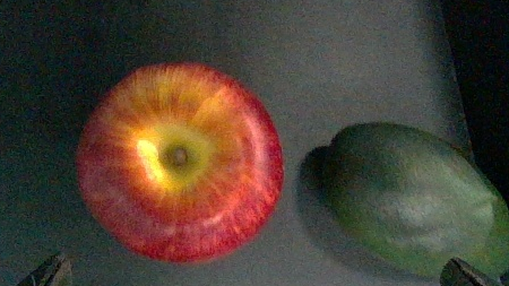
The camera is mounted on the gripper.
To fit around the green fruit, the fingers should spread 0.06 m.
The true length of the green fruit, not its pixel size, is 0.09 m.
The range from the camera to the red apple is 0.16 m.
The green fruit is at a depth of 0.18 m.
